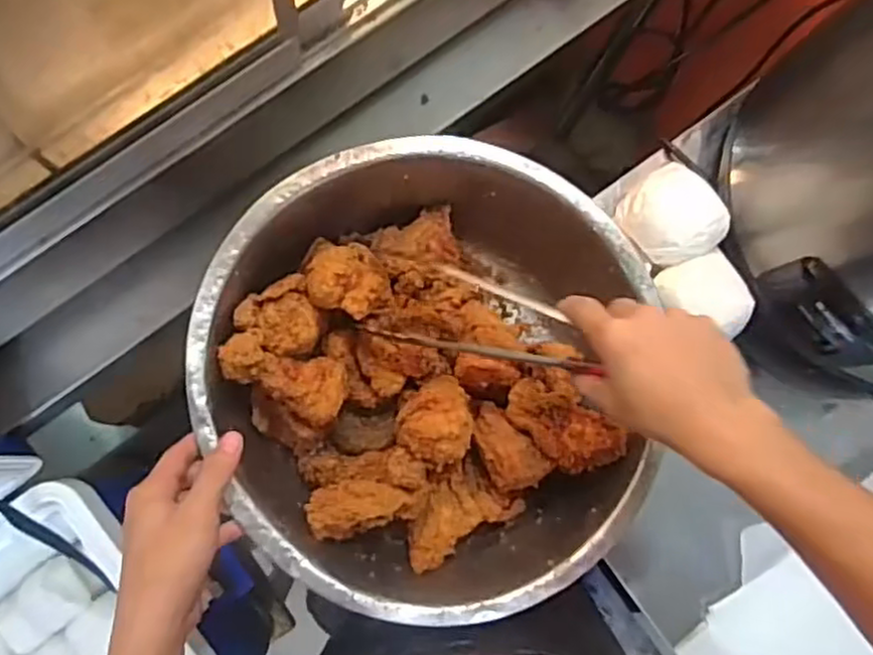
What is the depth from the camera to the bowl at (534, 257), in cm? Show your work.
Opposite edges: (422, 137), (422, 625)
Actual size parallel to the image plane ≈ 42.1 cm
Apparent size = 625 − 137 = 488 px
Focal length ≈ 720 px
Depth = focal length × actual size / apparent size = 720 × 42.1 / 488 = 62.1 cm
